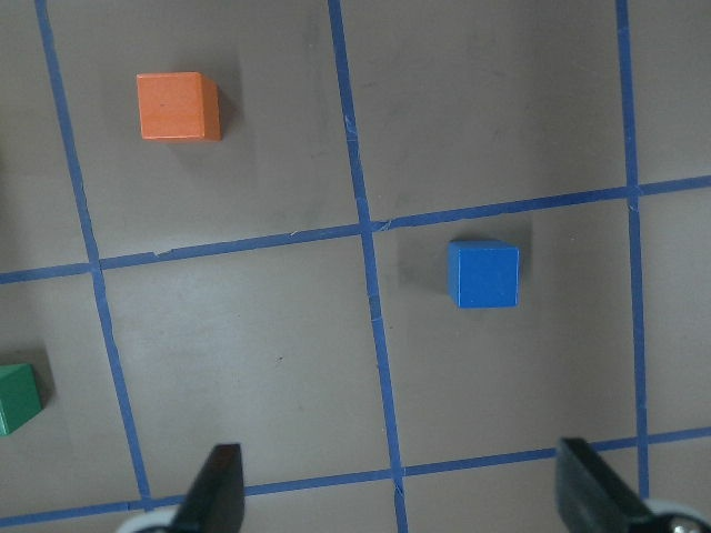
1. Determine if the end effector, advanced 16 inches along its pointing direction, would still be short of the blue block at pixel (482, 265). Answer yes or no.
no
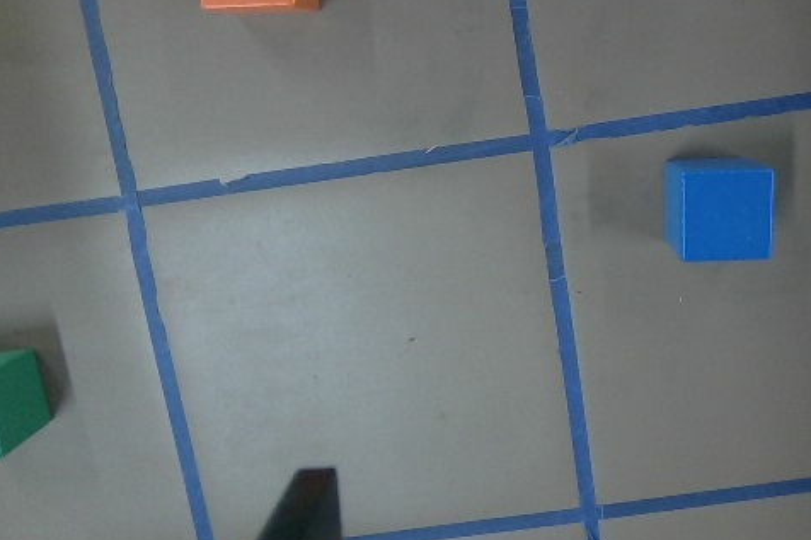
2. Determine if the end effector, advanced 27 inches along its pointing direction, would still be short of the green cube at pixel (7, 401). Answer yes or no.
no
